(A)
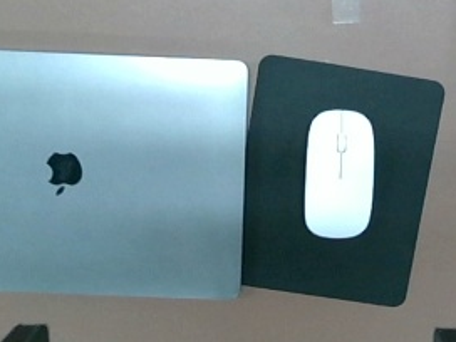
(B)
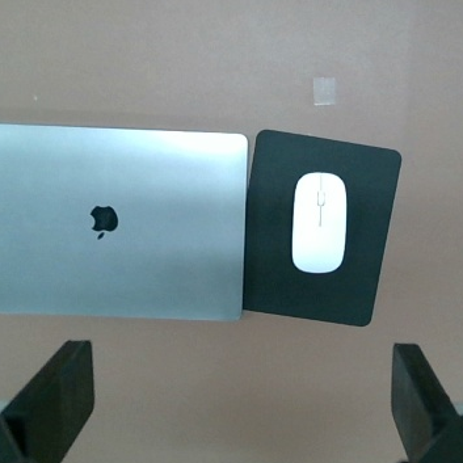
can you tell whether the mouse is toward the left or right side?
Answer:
right
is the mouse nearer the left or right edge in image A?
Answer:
right
